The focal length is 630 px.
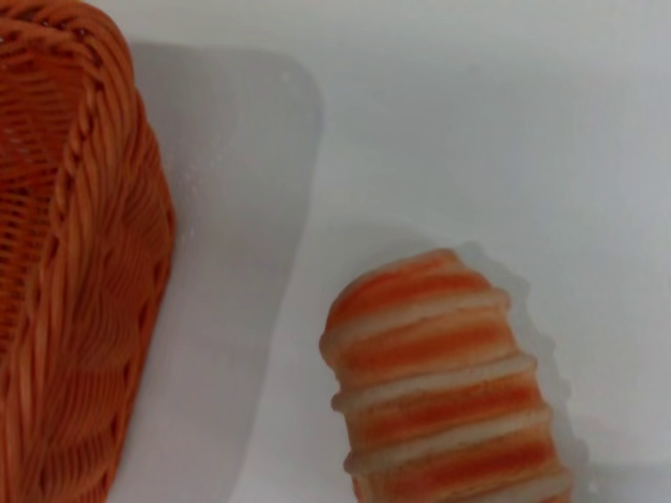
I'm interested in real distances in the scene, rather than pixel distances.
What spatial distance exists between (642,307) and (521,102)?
0.283 feet

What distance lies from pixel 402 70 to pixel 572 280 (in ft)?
0.35

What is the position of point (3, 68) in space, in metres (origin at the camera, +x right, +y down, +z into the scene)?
(-0.105, -0.057, 0.198)

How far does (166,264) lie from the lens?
0.25 metres

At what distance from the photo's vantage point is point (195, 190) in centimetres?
26.7

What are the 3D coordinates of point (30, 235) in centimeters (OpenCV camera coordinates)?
(-12.7, -0.7, 26.0)

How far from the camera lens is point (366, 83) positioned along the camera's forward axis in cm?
25.9

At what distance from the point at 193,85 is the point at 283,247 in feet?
0.29

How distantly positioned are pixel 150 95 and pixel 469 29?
0.462 ft

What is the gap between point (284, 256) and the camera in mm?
250

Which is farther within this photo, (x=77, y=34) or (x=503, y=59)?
(x=503, y=59)

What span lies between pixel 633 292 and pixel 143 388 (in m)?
0.19

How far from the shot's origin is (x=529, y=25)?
0.25 meters

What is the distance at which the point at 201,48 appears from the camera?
11.14 inches

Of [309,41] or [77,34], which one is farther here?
[309,41]

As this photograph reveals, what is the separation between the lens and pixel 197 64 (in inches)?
11.10

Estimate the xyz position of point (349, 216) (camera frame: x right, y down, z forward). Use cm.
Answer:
(0.3, -1.4, 24.7)

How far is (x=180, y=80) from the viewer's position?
0.926 feet

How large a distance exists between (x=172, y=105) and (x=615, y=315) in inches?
7.82

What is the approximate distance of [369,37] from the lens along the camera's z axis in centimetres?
26.3
